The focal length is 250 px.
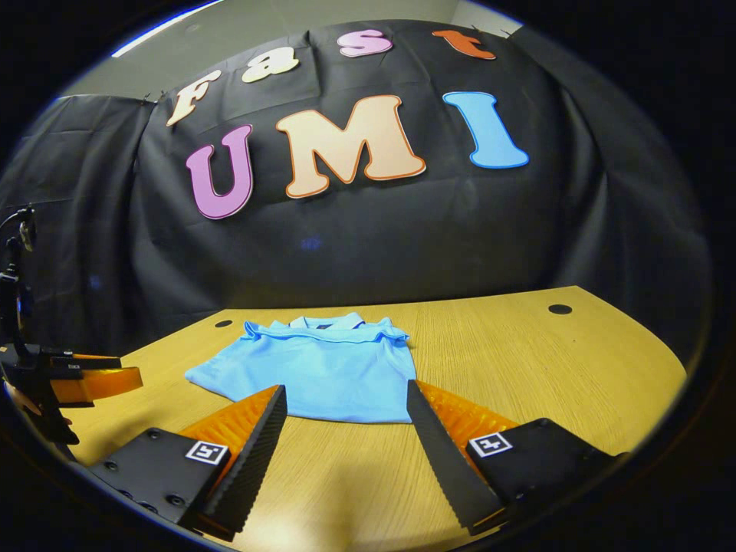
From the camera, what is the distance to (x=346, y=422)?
8.98 inches

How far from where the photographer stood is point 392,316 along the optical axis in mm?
534

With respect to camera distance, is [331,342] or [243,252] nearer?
[331,342]

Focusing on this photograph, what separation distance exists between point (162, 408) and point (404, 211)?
0.660m

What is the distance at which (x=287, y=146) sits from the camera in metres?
0.558

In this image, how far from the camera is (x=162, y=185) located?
2.022ft

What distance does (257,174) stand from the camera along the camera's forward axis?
58.3 centimetres

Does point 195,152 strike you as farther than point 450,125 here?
Yes

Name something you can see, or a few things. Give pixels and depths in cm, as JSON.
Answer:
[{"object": "shirt", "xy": [313, 368], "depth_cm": 34.3}]

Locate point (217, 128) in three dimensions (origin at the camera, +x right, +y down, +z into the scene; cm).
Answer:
(-48.2, -57.2, 55.3)

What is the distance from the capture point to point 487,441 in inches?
2.53

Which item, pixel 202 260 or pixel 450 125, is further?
pixel 202 260

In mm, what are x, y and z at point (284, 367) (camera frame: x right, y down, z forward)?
(-130, 166, 349)

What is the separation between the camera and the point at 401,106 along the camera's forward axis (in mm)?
501

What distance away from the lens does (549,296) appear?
48.7 cm

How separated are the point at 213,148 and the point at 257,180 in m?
0.253

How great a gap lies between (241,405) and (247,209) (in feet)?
2.136

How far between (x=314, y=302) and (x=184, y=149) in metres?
0.801
